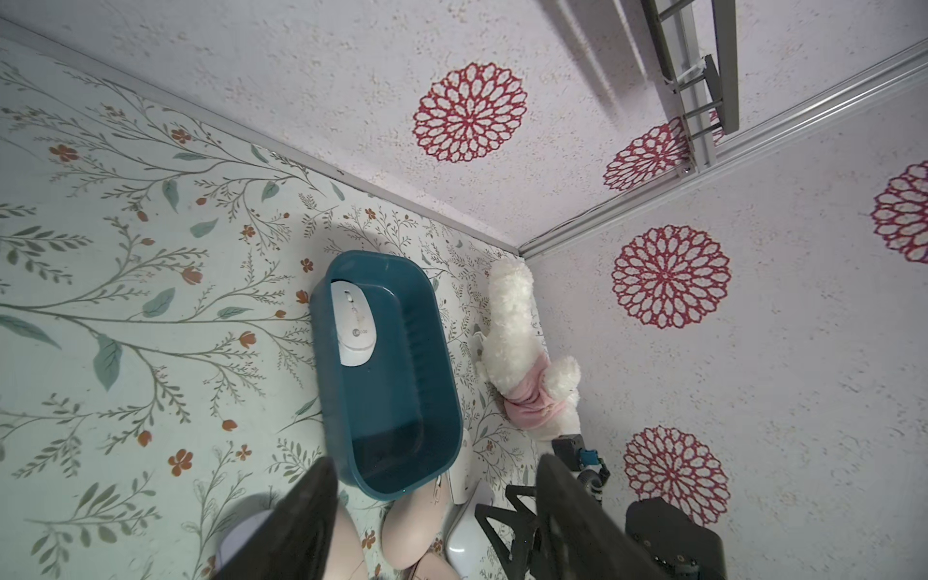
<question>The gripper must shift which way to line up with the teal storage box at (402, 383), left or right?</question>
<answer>Left.</answer>
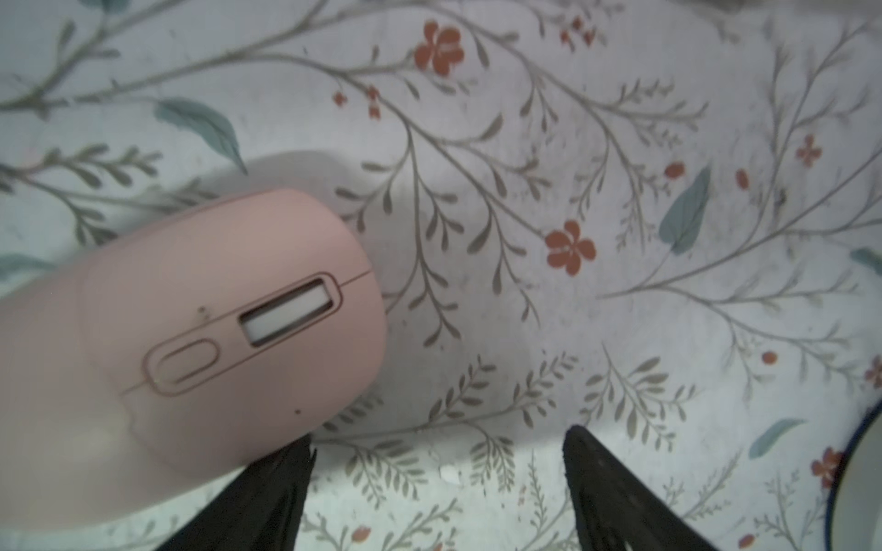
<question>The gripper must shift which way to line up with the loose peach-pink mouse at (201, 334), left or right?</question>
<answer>Left.</answer>
